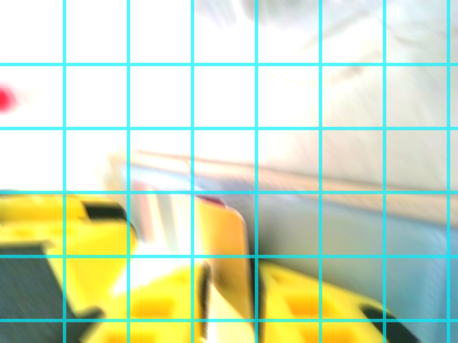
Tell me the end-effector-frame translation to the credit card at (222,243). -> 0 centimeters left, 1 centimeter up and 1 centimeter forward
